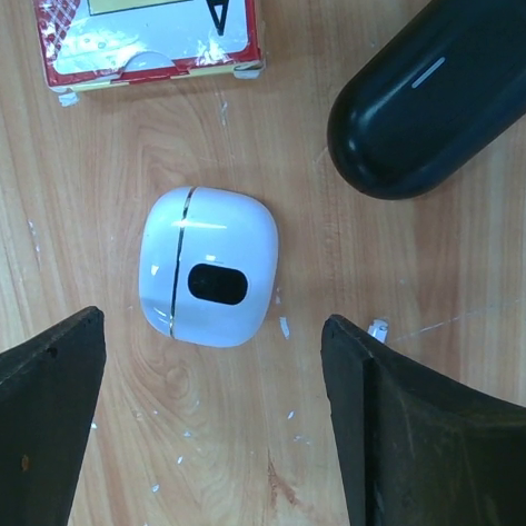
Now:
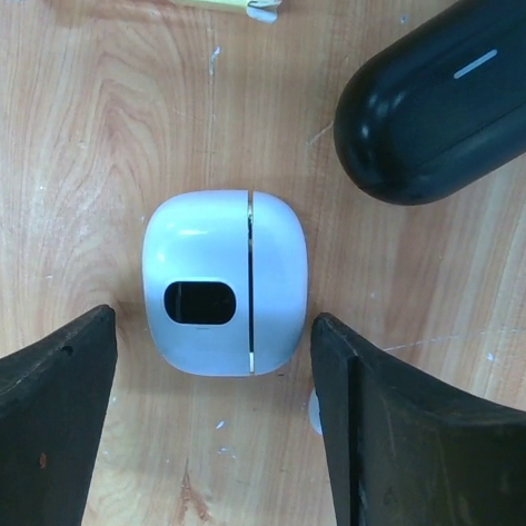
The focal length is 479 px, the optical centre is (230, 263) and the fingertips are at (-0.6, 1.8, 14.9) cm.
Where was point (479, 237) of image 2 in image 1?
[490, 213]
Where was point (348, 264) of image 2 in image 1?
[373, 258]
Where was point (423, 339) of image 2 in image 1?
[459, 315]
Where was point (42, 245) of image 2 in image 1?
[120, 283]
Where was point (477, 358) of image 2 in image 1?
[518, 325]
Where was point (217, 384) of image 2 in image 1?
[280, 378]
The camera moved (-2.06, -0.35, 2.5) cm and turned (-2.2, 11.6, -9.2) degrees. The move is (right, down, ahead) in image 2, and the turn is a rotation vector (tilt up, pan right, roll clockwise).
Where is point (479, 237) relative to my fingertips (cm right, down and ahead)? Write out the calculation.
Same point in image 1: (490, 213)
Lens distortion: small
Corrected for the turn = (490, 213) rotated by (2.2, -11.6, 9.2) degrees = (382, 231)
Shift in x = 382 − 479 = -97 px
Pixels from centre = 382 − 230 = 152 px
Depth = (focal length × move right − pixels from centre × move ahead) ÷ shift = (479 × (-2.06) − 152 × 2.5) ÷ (-97) = (-986.74 − 380) ÷ (-97) = -1366.74 ÷ (-97) = 14.1 cm
Right of the camera = (x − centre x) × depth ÷ focal length = (479 − 230) × 14.1 ÷ 479 = 7.3 cm
Down from the camera = (y − centre y) × depth ÷ focal length = (237 − 263) × 14.1 ÷ 479 = -0.8 cm
From the fingertips = (right, down, depth) − fingertips = (7.3, -0.8, 14.1) − (-0.6, 1.8, 14.9) = (7.9, -2.6, -0.8) cm
If I closed now, would that point be between the fingertips? no
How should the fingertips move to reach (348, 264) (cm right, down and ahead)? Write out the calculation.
Same point in image 1: (373, 258)
Lens distortion: small
Corrected for the turn = (373, 258) rotated by (2.2, -11.6, 9.2) degrees = (273, 255)
Shift in x = 273 − 348 = -75 px
Pixels from centre = 273 − 230 = 43 px
Depth = (focal length × move right − pixels from centre × move ahead) ÷ shift = (479 × (-2.06) − 43 × 2.5) ÷ (-75) = (-986.74 − 107.5) ÷ (-75) = -1094.24 ÷ (-75) = 14.6 cm
Right of the camera = (x − centre x) × depth ÷ focal length = (348 − 230) × 14.6 ÷ 479 = 3.6 cm
Down from the camera = (y − centre y) × depth ÷ focal length = (264 − 263) × 14.6 ÷ 479 = 0.0 cm
From the fingertips = (right, down, depth) − fingertips = (3.6, 0.0, 14.6) − (-0.6, 1.8, 14.9) = (4.2, -1.8, -0.3) cm
If I closed now, would that point be between the fingertips? maybe
